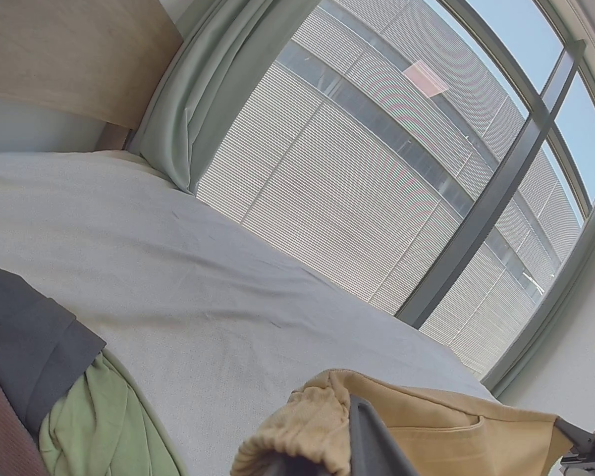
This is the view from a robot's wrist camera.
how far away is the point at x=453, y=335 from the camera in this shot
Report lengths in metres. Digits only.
1.36

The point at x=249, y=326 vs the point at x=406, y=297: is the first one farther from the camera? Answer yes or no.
no

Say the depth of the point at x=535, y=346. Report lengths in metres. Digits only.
1.25

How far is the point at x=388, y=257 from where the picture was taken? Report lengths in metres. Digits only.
1.29

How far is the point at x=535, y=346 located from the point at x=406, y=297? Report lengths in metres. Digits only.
1.14

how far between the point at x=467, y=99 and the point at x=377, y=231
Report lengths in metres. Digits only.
0.92

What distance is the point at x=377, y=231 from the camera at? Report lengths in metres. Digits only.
1.25

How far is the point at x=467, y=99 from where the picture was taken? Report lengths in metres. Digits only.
1.15

